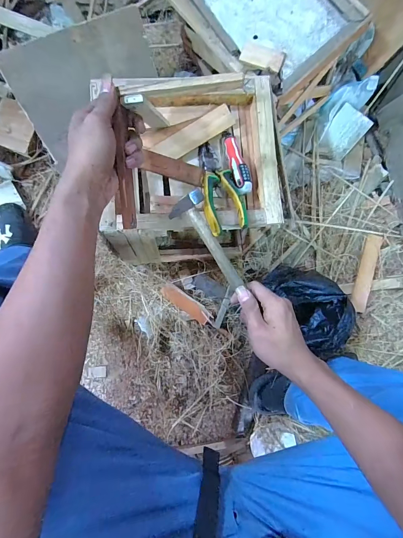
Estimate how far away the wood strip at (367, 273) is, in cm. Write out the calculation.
Opposite edges: (376, 235), (356, 311)
Real size ~ 19.6 cm
Size in the image = sqrt((376 - 356)**2 + (311 - 235)**2) = 79 px
Focal length ~ 290 px
Distance from the camera = focal length * real size / size in the image = 290 * 19.6 / 79 = 71.9 cm
